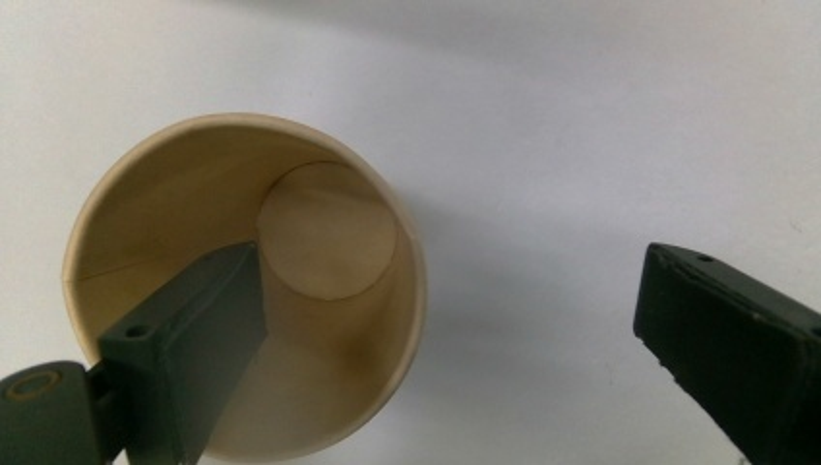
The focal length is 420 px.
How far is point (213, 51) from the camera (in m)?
0.155
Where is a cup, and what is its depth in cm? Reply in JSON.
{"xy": [330, 227], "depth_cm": 16.1}
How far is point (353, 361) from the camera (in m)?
0.116
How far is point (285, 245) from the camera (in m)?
0.163
